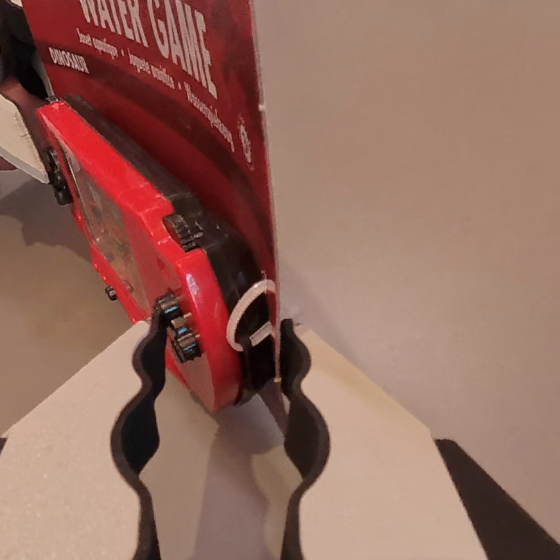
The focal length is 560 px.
How far back from the lens is the spot at (441, 122)? In centimetres, please.
Answer: 26.5 centimetres or so.
What's the length of the vector from the spot at (441, 122) to the spot at (161, 56)? In centimetres, please.
Answer: Best guess: 14.9 centimetres.
Which one's nearer, the spot at (457, 190) or the spot at (161, 56)?
Answer: The spot at (161, 56).
Find the real distance, not the image one, between the spot at (457, 190) and the spot at (189, 418). In centimetres, please.
Answer: They're about 13.7 centimetres apart.
